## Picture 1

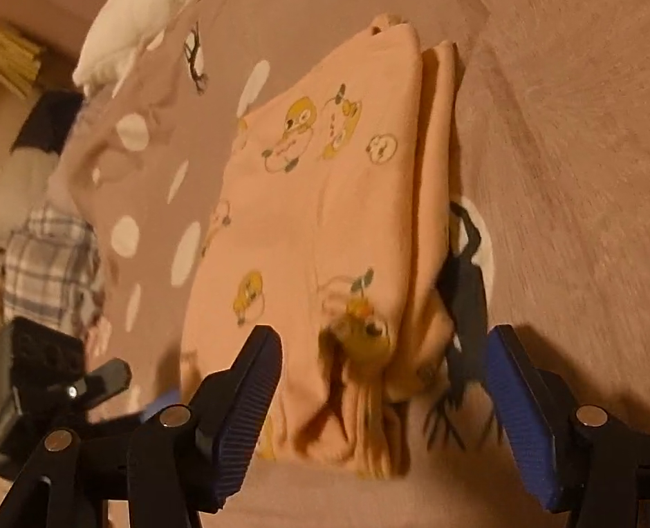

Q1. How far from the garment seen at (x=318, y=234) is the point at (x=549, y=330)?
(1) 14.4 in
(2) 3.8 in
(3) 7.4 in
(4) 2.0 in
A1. 2

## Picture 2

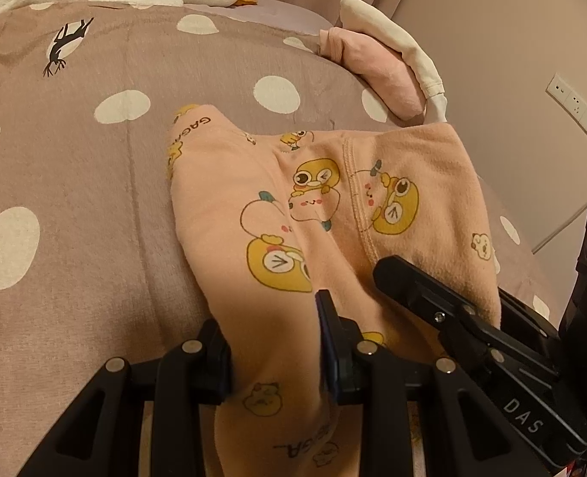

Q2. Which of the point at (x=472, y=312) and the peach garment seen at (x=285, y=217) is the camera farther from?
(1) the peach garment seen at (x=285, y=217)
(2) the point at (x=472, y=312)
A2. 1

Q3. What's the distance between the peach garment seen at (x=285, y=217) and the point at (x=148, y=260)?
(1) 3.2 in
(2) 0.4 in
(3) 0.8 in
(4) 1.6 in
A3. 1

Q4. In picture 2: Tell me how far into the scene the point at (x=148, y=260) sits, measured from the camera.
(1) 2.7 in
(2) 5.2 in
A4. 2

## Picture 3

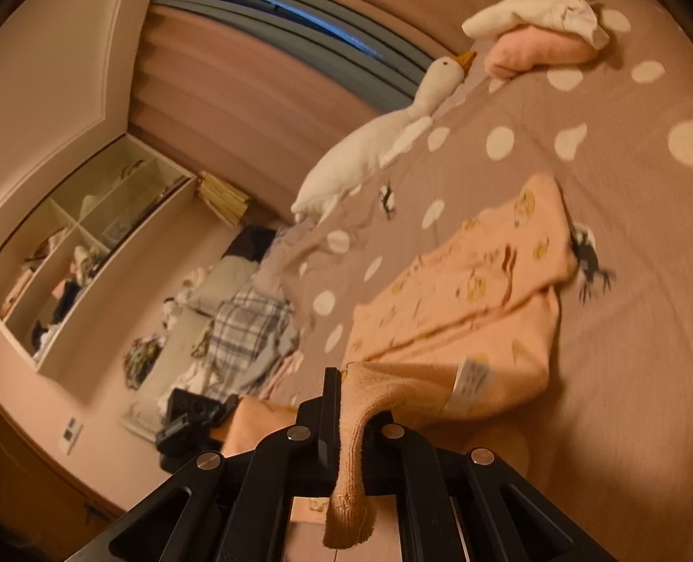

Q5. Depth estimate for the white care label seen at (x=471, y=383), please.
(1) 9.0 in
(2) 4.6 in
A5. 2

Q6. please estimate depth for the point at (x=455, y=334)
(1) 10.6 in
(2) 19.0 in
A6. 1

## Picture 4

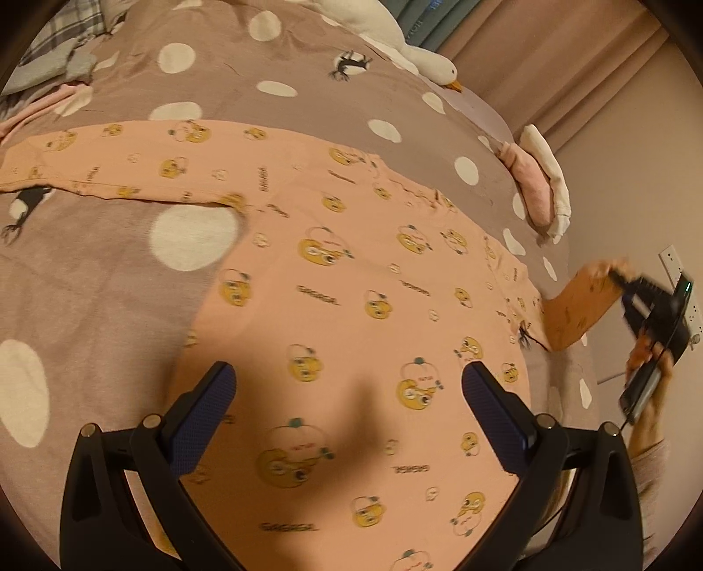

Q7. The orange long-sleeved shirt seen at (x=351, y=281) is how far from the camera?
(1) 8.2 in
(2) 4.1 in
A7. 1

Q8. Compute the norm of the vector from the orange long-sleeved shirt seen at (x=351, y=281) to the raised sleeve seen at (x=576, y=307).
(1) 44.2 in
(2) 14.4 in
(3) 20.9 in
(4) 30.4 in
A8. 2

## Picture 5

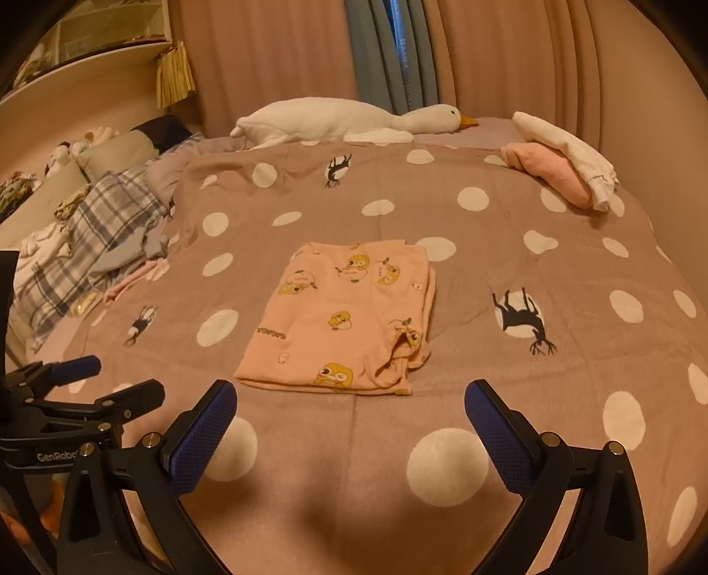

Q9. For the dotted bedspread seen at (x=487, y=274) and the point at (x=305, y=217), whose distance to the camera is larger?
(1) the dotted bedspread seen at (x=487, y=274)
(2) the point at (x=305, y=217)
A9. 2

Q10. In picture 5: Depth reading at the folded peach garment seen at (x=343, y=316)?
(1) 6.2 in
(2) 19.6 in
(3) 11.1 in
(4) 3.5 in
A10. 3

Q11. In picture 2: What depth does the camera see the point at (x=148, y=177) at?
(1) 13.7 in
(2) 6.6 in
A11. 2

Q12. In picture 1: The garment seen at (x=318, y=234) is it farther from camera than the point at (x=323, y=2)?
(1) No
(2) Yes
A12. 1

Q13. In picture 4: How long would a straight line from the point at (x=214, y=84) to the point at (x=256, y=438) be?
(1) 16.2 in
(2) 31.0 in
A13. 1

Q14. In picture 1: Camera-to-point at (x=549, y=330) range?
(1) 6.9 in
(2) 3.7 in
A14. 2

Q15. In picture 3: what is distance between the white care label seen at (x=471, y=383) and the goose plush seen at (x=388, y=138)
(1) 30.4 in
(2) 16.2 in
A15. 1

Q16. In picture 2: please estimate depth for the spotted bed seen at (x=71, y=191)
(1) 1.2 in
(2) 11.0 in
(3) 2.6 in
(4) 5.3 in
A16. 4

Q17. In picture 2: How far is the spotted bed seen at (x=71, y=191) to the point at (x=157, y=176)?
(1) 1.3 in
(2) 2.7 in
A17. 2

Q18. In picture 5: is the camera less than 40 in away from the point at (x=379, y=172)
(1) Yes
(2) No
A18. 1

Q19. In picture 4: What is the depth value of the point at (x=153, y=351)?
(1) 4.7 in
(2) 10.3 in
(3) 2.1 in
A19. 1

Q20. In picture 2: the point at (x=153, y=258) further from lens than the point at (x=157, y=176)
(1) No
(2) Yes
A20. 1

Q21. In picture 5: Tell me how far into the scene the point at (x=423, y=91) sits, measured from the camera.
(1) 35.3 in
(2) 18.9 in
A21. 1

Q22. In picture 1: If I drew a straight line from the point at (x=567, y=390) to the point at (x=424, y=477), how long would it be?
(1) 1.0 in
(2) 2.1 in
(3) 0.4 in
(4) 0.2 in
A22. 2

